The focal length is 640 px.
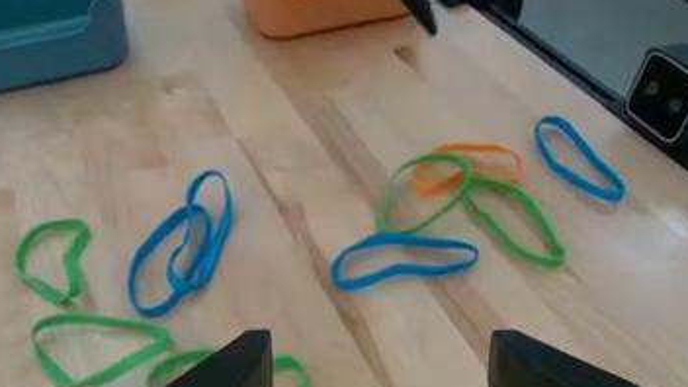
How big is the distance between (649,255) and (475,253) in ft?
0.30

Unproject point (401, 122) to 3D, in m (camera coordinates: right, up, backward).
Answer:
(0.037, 0.046, -0.423)

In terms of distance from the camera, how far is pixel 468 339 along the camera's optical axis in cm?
29.4

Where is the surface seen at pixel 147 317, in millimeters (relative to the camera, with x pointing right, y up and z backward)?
(-98, -62, -308)

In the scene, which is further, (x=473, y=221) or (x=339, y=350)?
(x=473, y=221)

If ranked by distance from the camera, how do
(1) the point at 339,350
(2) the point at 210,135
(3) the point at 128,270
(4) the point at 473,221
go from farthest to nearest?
(2) the point at 210,135, (4) the point at 473,221, (3) the point at 128,270, (1) the point at 339,350

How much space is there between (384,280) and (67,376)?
6.26 inches

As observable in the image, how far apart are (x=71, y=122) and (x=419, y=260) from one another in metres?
0.26

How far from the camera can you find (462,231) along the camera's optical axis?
347 millimetres

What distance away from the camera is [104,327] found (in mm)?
303

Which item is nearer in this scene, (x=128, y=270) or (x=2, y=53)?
(x=128, y=270)

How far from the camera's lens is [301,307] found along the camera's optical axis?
1.018ft

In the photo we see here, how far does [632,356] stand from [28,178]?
354 mm

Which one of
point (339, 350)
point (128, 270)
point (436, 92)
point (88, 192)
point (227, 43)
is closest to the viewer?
point (339, 350)

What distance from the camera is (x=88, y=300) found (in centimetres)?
31.6

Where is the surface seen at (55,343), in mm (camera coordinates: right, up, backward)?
(-140, -72, -296)

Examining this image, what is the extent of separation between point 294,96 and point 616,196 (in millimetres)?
219

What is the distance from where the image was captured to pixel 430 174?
0.38 metres

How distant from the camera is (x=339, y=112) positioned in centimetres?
43.5

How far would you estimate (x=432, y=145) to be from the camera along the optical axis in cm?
40.5

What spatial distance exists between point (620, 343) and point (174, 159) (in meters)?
0.28

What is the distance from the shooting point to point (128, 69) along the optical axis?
0.48 metres

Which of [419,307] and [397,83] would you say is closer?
[419,307]
